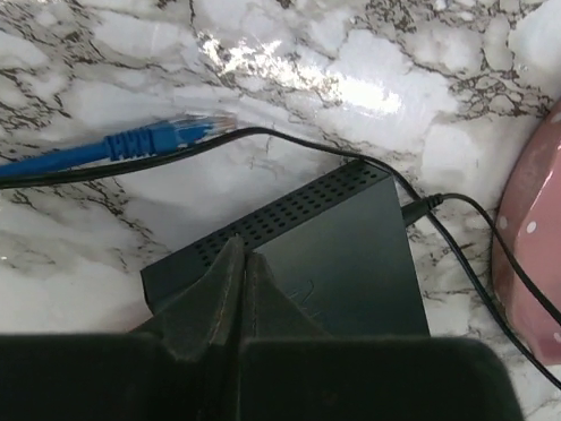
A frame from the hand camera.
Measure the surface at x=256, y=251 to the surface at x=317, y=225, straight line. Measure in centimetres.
2.4cm
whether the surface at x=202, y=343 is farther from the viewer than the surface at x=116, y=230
no
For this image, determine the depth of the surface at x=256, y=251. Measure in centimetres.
15.3cm
